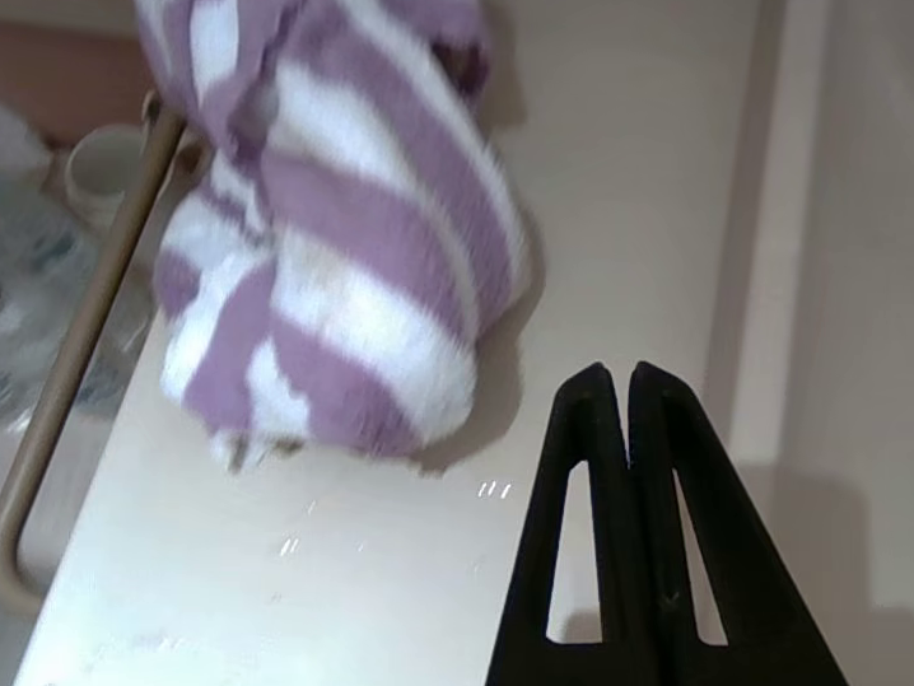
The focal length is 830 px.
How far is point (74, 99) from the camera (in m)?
0.661
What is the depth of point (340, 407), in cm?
24.0
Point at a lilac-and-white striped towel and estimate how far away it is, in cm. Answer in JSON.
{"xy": [339, 264], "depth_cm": 24.2}
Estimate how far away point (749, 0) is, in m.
0.376
